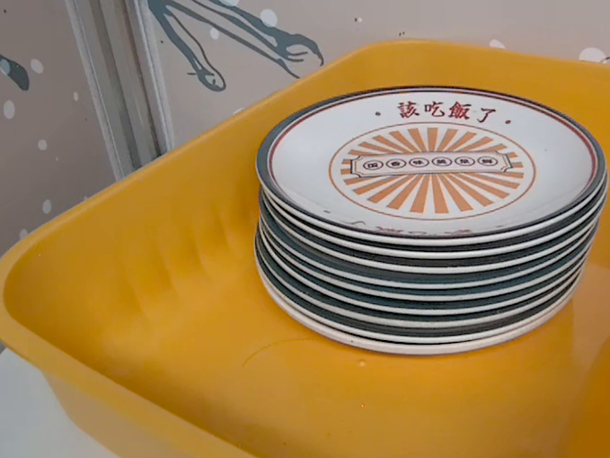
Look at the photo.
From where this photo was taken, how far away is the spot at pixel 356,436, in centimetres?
25.3 cm

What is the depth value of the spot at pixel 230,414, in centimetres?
27.3 cm

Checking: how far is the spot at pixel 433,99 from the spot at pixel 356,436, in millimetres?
220 mm

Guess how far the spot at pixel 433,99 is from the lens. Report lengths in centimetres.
38.9 cm

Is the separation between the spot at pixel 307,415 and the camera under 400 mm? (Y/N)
Y

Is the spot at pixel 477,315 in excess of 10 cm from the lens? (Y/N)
Y

